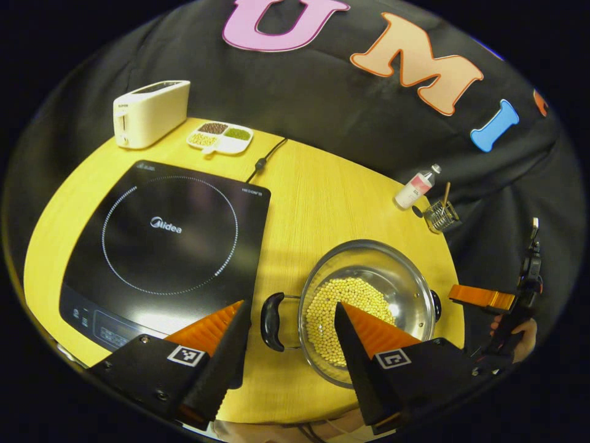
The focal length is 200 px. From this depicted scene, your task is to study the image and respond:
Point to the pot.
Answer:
(368, 307)

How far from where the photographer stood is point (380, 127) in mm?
466

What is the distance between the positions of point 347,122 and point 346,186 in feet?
0.70

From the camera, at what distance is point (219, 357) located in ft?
0.22

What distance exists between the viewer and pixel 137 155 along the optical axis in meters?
0.32

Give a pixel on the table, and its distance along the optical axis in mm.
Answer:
[319,203], 418 mm

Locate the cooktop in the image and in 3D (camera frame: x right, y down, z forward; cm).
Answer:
(165,240), at (-16.6, 2.6, 21.3)

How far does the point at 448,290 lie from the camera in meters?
0.41

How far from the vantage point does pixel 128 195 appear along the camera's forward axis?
0.724ft

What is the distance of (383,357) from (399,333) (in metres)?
0.04

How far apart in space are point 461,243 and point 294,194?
760mm

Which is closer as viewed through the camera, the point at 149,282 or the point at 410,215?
the point at 149,282

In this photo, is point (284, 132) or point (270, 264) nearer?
point (270, 264)

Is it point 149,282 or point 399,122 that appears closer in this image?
point 149,282

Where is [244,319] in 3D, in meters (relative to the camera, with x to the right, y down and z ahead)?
(-0.036, 0.079, 0.121)

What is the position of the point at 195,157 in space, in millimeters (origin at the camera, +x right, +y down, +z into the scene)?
(-224, -165, 380)

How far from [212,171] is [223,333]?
364 millimetres

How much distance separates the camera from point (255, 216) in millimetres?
290

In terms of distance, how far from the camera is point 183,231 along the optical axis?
23.0 centimetres

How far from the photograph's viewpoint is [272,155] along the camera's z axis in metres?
0.47
